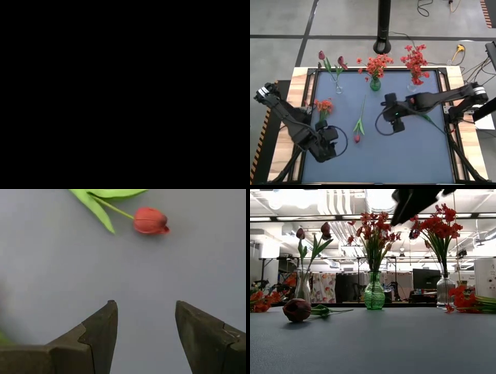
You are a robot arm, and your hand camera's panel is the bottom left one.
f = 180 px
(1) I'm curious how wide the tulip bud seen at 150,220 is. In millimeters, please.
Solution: Roughly 41 mm.
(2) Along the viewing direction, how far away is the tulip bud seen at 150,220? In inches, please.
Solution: The depth is 8.6 in.
